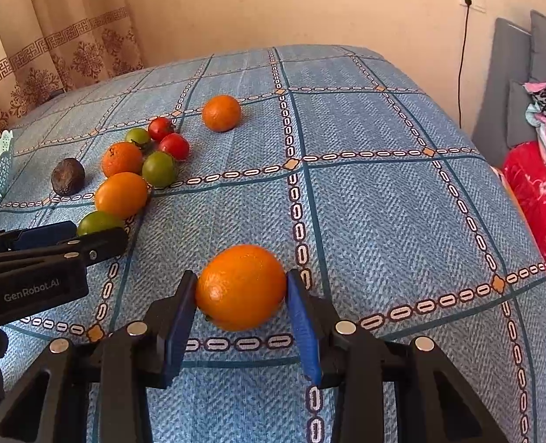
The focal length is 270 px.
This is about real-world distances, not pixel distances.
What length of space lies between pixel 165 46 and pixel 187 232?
3.711 ft

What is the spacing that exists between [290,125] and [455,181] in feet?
0.51

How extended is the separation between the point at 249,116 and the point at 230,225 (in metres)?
0.14

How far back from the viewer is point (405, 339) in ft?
0.37

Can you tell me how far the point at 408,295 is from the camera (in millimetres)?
127

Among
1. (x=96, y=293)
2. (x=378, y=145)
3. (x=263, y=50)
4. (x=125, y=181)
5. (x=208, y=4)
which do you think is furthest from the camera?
(x=208, y=4)

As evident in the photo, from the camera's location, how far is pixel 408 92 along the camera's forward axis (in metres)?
0.28

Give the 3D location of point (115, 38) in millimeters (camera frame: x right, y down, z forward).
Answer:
(-635, -766, 794)

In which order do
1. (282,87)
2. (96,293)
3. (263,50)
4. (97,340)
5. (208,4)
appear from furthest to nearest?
1. (208,4)
2. (263,50)
3. (282,87)
4. (96,293)
5. (97,340)

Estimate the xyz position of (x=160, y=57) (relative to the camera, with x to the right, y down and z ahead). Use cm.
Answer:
(-47.8, -72.3, 95.1)

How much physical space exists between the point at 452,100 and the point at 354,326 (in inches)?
57.46

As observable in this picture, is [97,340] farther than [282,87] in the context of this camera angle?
No

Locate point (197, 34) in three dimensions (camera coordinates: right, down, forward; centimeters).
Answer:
(-29.3, -77.4, 89.0)

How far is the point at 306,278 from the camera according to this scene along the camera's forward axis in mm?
145

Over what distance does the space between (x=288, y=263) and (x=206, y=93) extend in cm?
26.6

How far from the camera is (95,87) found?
1.418ft

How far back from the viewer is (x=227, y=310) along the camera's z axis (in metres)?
0.10

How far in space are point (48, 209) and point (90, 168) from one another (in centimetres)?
6.6

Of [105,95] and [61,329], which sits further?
[105,95]

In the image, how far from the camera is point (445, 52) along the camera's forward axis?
86.6 cm

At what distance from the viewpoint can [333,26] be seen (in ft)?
2.83

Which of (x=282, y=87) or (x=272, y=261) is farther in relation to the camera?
(x=282, y=87)

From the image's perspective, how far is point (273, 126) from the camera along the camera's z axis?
245 mm
